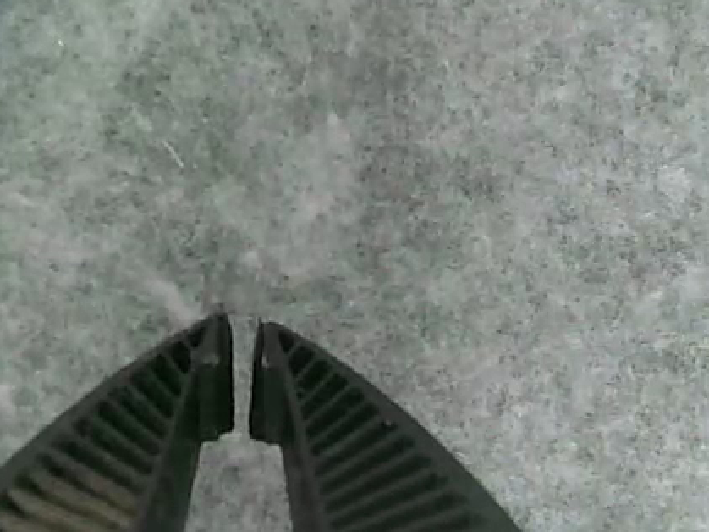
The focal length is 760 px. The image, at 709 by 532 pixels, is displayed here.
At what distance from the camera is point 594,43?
0.18 m

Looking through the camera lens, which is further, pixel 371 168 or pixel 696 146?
pixel 696 146

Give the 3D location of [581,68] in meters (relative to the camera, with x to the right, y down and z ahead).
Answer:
(0.052, -0.045, 0.177)

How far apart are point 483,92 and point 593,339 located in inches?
2.33

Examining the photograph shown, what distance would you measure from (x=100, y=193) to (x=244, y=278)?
0.03 m

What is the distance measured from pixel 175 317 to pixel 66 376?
21mm

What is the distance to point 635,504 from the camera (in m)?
0.17

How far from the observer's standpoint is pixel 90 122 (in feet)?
0.45

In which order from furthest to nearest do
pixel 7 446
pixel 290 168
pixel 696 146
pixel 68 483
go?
1. pixel 696 146
2. pixel 290 168
3. pixel 7 446
4. pixel 68 483

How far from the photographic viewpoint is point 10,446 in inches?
5.09

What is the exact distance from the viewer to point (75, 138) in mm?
136

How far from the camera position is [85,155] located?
5.36 inches

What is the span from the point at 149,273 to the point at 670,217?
120 mm

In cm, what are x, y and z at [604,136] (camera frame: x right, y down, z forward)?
(5.7, -3.0, 17.8)

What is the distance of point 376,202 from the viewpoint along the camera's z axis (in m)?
0.16

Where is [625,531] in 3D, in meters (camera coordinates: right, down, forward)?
(0.058, 0.057, 0.173)

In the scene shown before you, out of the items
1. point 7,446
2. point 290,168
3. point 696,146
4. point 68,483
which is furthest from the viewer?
point 696,146

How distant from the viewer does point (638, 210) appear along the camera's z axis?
18.0 centimetres

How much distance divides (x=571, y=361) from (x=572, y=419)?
1.2 centimetres

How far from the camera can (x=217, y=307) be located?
143 mm

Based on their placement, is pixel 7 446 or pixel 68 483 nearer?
pixel 68 483

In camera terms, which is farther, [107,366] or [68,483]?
[107,366]

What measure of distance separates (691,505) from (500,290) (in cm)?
6.6
